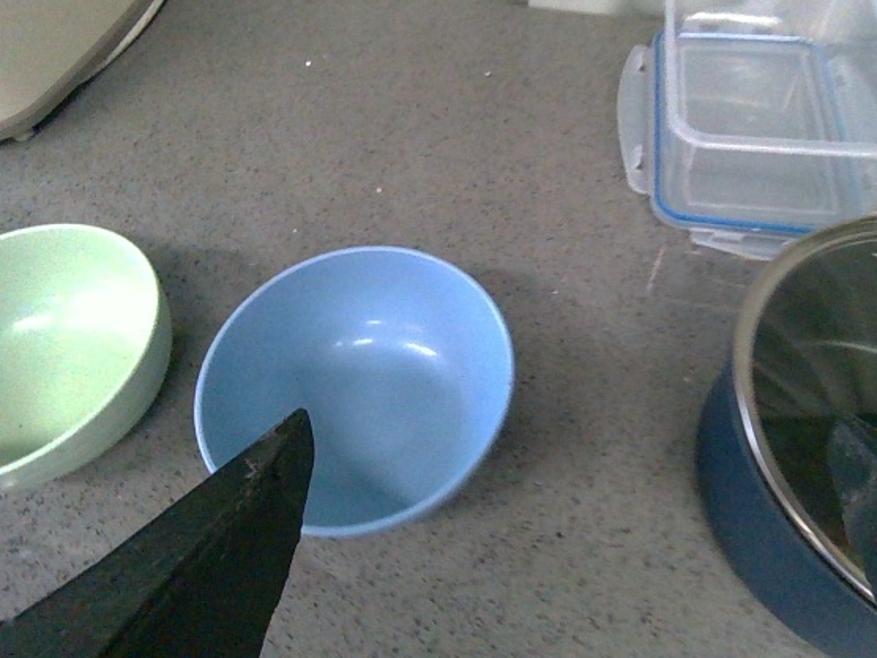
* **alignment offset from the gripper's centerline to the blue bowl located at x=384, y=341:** left: 7 cm, down: 12 cm
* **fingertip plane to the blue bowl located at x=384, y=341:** 19 cm
